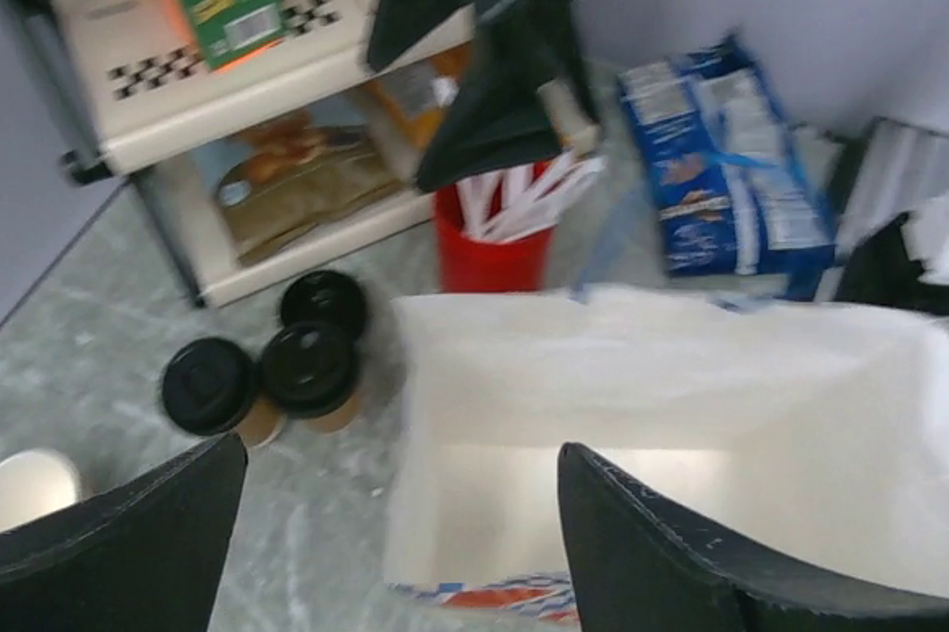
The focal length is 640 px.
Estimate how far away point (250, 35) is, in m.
0.487
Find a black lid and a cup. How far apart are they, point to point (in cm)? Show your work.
Black lid: pixel (209, 382), depth ≈ 52.5 cm
Cup: pixel (31, 484), depth ≈ 50.5 cm
Difference in the image plane ≈ 15.9 cm
Depth difference = 52.5 − 50.5 = 2.0 cm
Distance = √(difference in the image plane² + depth difference²) = √(15.9² + 2.0²) = 16.0 cm
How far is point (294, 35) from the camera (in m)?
0.507
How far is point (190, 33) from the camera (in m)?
0.465
